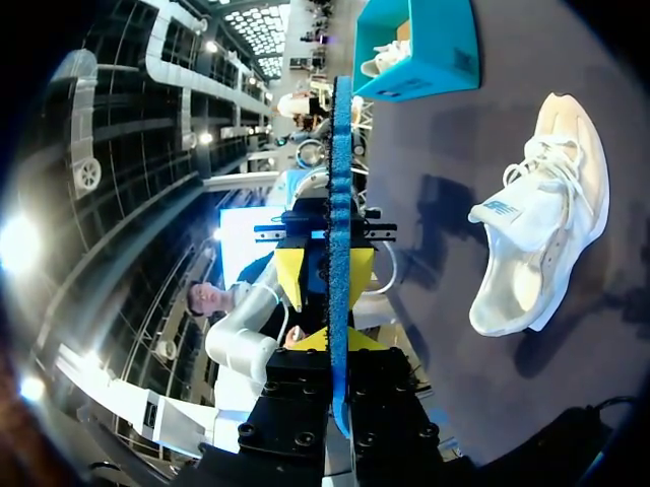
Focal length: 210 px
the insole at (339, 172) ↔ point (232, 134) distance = 8587 millimeters.
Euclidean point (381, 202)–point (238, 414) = 872 millimeters.
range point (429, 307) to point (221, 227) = 1878 millimeters.
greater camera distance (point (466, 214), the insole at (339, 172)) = Point (466, 214).
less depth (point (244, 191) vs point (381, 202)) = Point (381, 202).
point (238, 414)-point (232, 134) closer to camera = Point (238, 414).
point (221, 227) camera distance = 1772 millimeters.
